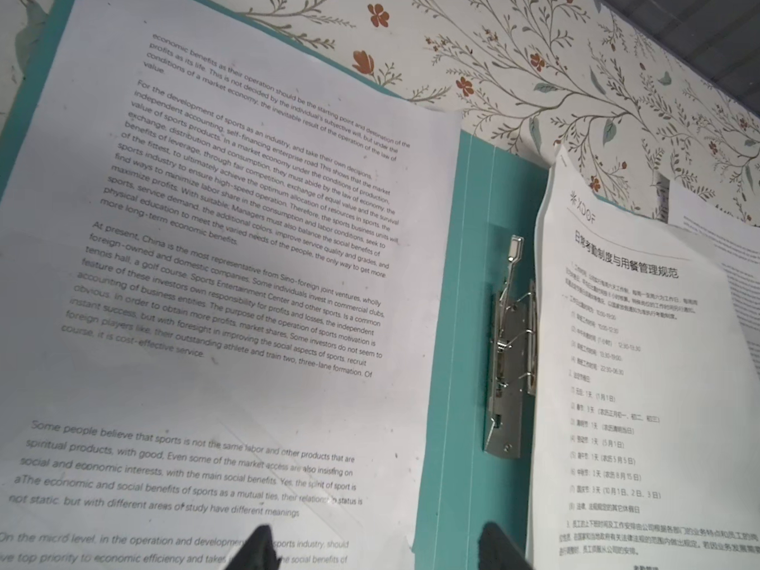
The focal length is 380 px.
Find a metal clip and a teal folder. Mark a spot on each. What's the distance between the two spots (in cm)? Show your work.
Metal clip: at (514, 324), depth ≈ 25.0 cm
Teal folder: at (473, 488), depth ≈ 22.3 cm
Gap across the image ≈ 9.7 cm
Depth gap = 25.0 - 22.3 = 2.7 cm
Distance = √(gap across the image² + depth gap²) = √(9.7² + 2.7²) = 10.1 cm
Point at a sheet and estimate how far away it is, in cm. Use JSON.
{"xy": [183, 383], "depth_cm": 17.1}
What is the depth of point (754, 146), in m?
0.462
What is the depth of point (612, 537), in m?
0.260
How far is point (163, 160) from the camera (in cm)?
18.3
